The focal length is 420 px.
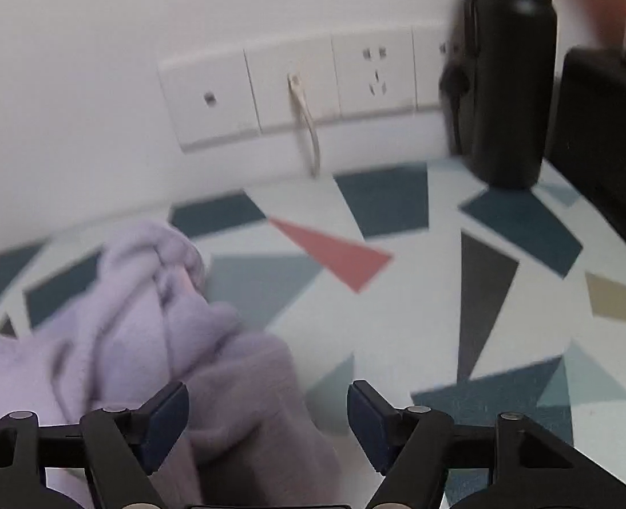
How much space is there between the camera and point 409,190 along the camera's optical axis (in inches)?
17.32

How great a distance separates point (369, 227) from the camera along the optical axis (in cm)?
40.1

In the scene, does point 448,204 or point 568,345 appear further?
point 448,204

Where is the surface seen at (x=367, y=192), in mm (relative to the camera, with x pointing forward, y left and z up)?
(445, -57, 65)

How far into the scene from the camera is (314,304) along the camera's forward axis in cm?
33.6

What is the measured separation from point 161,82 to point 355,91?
0.20 metres

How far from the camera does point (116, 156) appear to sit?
0.43 metres

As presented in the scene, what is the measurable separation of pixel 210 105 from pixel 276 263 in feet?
0.60

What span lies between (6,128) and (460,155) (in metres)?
0.53

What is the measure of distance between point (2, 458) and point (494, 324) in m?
0.31

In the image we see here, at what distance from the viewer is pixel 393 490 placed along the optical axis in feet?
0.20

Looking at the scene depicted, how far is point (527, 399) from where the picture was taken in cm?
24.9

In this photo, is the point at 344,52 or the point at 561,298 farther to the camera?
the point at 344,52

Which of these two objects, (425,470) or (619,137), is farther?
(619,137)

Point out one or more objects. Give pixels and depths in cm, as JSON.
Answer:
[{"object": "table", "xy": [487, 300], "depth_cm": 31.9}, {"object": "black bottle", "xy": [512, 78], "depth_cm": 35.7}, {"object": "sockets", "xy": [304, 83], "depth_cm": 41.8}]

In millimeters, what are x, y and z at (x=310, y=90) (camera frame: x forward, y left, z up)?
(424, 0, 170)

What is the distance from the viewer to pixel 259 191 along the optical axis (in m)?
0.47

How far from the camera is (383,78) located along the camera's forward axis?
425 millimetres
